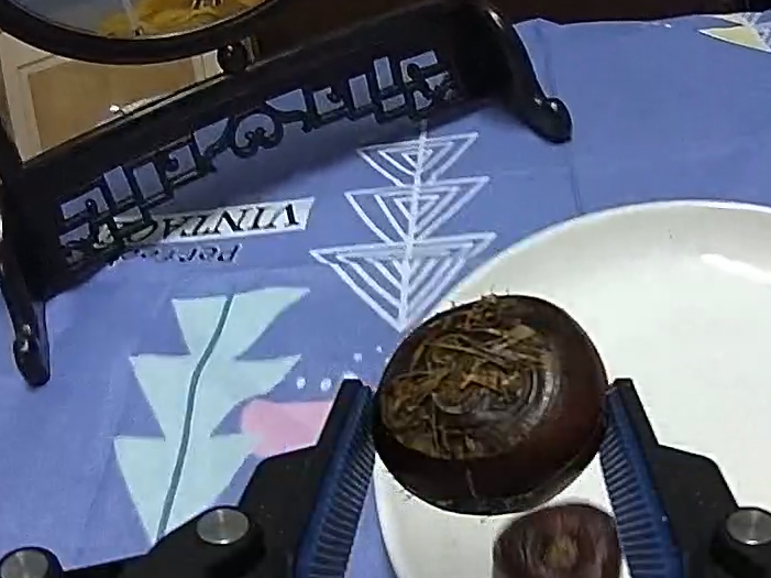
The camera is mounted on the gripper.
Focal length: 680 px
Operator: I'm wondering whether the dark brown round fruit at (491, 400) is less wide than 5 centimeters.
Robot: Yes
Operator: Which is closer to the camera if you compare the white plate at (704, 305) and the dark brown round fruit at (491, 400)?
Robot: The dark brown round fruit
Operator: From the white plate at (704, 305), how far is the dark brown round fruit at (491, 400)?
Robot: 22.3 centimeters
